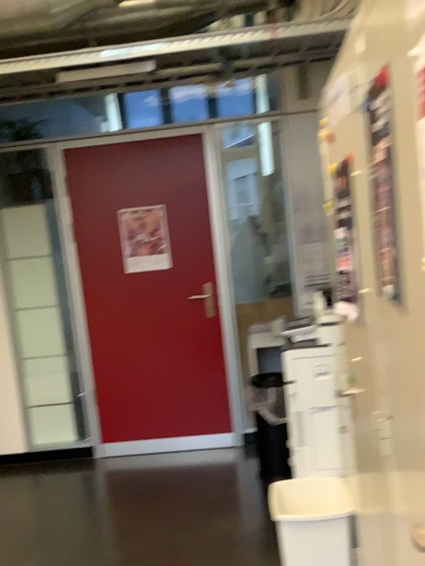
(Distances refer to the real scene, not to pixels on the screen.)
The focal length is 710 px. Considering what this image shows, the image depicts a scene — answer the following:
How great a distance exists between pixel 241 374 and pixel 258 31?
2252 millimetres

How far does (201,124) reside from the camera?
4.61 meters

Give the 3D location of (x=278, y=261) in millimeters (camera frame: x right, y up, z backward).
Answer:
(445, 144, -4785)

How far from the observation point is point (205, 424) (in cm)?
481

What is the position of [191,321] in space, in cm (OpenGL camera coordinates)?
(-14, -26, -474)

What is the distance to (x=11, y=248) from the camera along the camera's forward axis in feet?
16.0

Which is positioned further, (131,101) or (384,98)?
(131,101)

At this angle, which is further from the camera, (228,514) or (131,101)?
(131,101)

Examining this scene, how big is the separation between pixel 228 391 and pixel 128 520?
1327 mm

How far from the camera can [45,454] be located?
4910 millimetres

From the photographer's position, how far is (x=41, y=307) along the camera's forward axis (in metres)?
4.91

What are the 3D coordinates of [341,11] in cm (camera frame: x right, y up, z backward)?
(64, 135, -360)

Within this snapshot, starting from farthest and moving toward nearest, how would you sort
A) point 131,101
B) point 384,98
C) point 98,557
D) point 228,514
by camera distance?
point 131,101 > point 228,514 > point 98,557 > point 384,98

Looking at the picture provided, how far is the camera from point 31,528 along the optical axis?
369cm

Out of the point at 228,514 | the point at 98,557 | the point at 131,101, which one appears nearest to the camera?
the point at 98,557

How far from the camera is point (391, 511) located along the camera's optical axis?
68.1 inches

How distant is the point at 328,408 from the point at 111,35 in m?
2.10

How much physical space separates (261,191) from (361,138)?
9.84 feet

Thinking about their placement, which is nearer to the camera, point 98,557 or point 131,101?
point 98,557

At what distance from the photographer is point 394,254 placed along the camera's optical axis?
4.81 ft

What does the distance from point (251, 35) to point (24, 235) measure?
87.8 inches

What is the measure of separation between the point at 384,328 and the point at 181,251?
10.4 feet

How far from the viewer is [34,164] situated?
4.89 m
